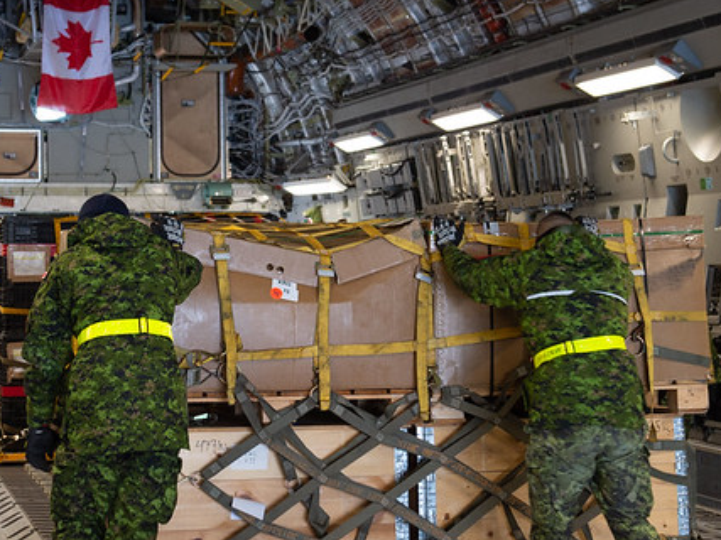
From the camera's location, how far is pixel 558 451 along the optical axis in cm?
552

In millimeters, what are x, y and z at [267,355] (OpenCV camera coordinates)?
(-450, 413, 5794)

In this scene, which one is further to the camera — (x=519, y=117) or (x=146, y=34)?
(x=146, y=34)

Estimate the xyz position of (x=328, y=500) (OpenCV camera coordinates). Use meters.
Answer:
(-0.16, 1.12, 5.85)

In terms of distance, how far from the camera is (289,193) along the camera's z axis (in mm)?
16606

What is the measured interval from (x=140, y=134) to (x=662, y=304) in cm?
1108

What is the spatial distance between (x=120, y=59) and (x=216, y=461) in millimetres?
10854

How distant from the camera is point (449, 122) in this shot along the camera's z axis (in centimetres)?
1247

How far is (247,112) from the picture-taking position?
16.5m

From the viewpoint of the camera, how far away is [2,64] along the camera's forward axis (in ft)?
50.4

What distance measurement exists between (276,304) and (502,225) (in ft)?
4.21

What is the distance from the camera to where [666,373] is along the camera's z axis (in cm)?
627

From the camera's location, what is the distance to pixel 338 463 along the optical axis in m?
5.81

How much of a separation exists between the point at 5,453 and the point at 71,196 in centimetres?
593

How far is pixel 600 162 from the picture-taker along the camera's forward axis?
11.0 metres

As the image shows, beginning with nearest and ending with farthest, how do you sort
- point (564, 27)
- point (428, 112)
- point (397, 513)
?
point (397, 513) < point (564, 27) < point (428, 112)

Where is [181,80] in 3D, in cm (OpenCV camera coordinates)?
(-237, -252, 1577)

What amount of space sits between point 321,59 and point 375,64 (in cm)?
104

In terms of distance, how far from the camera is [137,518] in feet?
16.0

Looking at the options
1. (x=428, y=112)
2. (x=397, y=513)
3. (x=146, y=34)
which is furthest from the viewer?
(x=146, y=34)

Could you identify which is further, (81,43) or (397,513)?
(81,43)

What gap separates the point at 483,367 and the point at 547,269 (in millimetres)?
759

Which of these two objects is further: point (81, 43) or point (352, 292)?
point (81, 43)
